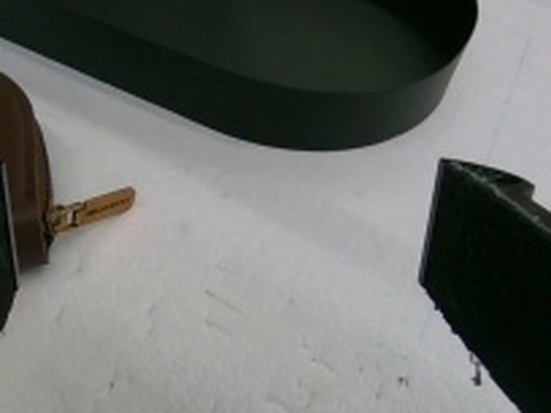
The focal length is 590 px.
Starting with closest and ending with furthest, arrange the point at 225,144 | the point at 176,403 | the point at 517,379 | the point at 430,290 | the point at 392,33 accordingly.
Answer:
1. the point at 517,379
2. the point at 430,290
3. the point at 176,403
4. the point at 225,144
5. the point at 392,33

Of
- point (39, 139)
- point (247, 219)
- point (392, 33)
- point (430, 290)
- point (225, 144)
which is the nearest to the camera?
point (430, 290)

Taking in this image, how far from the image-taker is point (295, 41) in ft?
0.949

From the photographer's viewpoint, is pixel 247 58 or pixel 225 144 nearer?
pixel 225 144

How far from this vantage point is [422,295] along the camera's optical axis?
0.204 m

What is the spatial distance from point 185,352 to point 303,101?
4.02 inches

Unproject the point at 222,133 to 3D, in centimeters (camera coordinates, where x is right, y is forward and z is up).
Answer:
(-2.2, 23.8, 2.9)

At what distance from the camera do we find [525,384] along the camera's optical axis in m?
0.090

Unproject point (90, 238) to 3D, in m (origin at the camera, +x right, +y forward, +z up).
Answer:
(-0.063, 0.193, -0.011)

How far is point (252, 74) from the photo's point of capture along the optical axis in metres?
0.268

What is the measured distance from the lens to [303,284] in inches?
7.77

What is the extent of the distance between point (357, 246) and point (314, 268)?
19mm

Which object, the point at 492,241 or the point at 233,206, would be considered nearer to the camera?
the point at 492,241

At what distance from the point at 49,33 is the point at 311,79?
11.6cm

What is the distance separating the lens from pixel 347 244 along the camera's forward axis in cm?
21.2

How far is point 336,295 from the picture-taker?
0.197 m

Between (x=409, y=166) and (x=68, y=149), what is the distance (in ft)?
0.437

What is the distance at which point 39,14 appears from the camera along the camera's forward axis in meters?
0.235

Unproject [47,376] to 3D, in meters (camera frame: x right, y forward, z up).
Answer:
(-0.065, 0.159, -0.049)

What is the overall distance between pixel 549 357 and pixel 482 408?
0.346 feet

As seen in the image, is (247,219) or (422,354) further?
(247,219)

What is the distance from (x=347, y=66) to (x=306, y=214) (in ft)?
0.315

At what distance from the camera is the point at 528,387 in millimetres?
89
